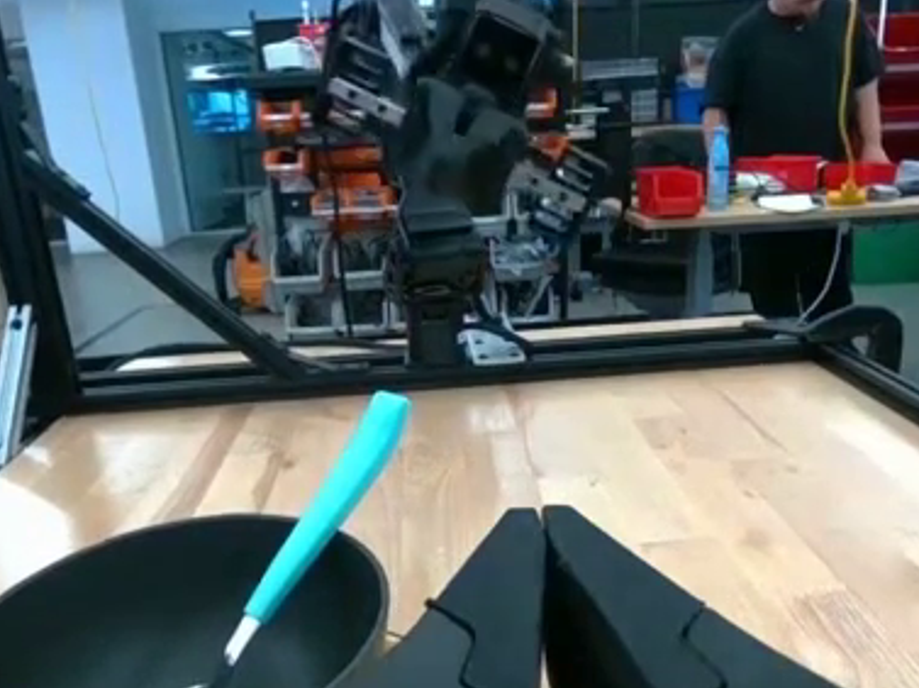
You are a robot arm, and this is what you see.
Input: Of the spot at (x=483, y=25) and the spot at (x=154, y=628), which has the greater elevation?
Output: the spot at (x=483, y=25)
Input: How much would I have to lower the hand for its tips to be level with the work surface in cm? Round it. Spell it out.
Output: nineteen centimetres
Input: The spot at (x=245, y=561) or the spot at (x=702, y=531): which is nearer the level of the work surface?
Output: the spot at (x=702, y=531)
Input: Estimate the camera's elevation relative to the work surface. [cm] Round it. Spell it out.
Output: twenty-five centimetres
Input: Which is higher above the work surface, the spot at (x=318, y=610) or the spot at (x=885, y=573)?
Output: the spot at (x=318, y=610)
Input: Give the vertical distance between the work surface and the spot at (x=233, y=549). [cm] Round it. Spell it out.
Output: eight centimetres
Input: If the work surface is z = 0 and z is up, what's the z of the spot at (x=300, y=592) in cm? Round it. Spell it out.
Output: seven centimetres
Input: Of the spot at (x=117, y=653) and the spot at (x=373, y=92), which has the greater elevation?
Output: the spot at (x=373, y=92)
